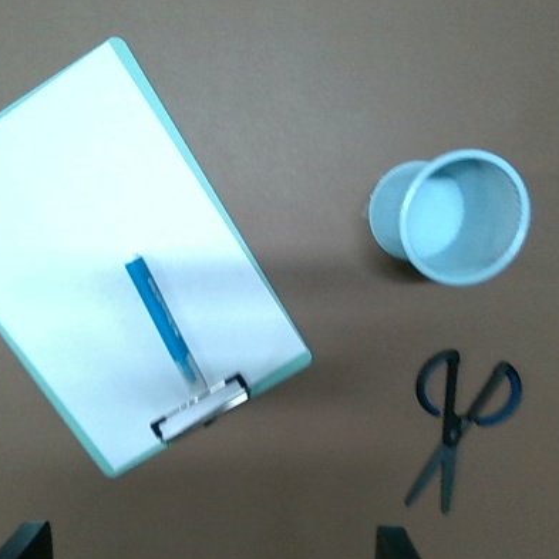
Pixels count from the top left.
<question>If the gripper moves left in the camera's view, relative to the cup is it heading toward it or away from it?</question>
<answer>away from it</answer>
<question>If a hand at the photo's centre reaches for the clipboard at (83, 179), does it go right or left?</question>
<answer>left</answer>
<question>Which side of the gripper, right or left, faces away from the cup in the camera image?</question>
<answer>left</answer>
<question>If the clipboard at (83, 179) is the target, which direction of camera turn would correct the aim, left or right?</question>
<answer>left</answer>
